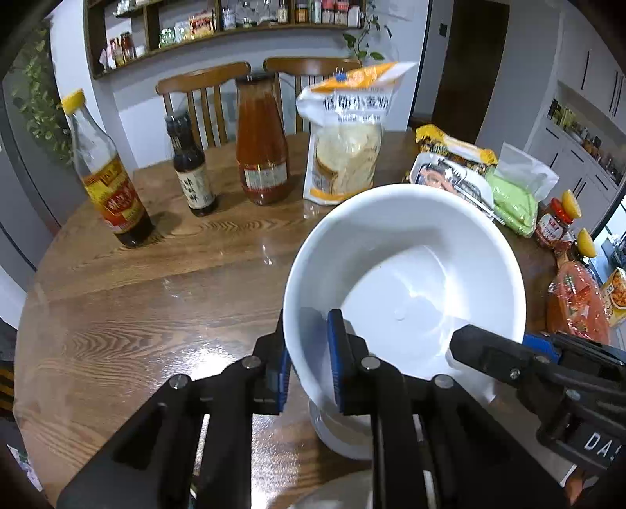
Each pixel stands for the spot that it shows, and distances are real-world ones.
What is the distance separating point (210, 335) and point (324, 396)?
0.177 m

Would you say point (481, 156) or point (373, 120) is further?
point (481, 156)

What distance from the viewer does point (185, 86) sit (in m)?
0.723

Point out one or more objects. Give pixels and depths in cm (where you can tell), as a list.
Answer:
- yellow-capped bottle (105, 176)
- deep white bowl (411, 266): 12.6 cm
- round wooden table (137, 313): 22.6 cm
- dark sauce bottle (191, 168): 26.3 cm
- red sauce bottle (260, 141): 26.2 cm
- flour bag (344, 137): 26.7 cm

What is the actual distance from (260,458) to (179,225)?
314mm

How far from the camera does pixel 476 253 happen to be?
0.101 meters

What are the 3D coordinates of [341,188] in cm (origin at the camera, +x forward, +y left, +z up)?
(31.5, -3.7, 9.2)

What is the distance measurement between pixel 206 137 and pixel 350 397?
120.6cm

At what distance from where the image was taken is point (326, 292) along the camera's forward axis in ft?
0.378

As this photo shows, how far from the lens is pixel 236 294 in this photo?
251 millimetres

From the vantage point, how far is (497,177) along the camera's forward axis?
1.062ft

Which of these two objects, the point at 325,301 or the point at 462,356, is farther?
the point at 325,301

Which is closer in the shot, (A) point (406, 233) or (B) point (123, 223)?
(A) point (406, 233)

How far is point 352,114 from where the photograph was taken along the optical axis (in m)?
0.257

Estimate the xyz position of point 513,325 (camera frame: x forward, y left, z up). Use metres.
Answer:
(0.081, -0.094, -0.033)

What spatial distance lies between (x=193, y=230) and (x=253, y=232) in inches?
3.54

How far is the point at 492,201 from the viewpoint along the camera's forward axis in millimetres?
297

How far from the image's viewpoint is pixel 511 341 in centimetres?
7.2
